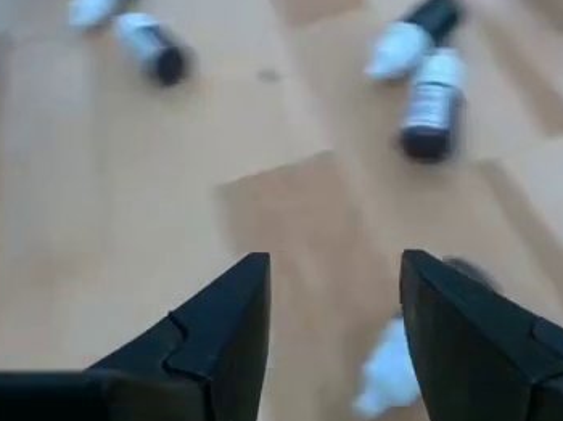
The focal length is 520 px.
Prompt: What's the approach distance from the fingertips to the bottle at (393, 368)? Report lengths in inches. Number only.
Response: 0.5

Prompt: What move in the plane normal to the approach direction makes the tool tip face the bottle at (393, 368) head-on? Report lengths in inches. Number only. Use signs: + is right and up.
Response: 0.6, -1.3

